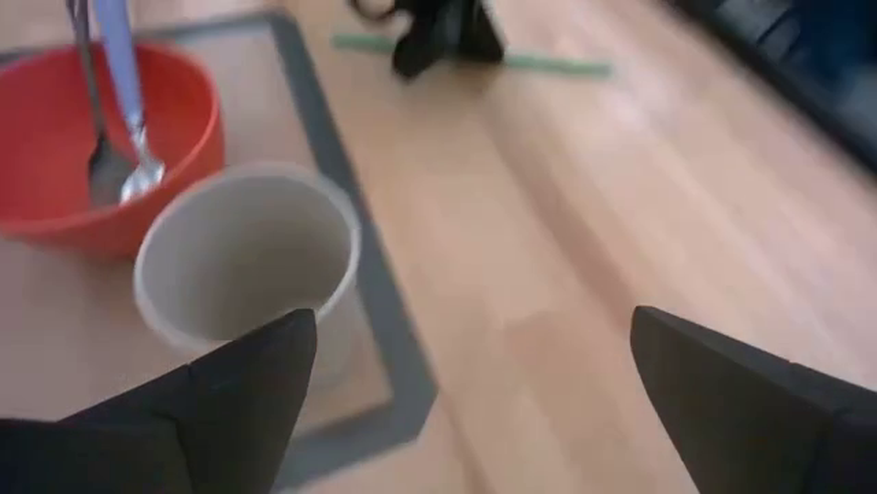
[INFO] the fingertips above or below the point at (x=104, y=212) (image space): below
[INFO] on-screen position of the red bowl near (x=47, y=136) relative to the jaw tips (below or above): above
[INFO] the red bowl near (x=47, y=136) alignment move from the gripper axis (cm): 26.4 left, 2.4 up
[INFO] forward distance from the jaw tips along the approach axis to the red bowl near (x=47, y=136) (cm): 19.7
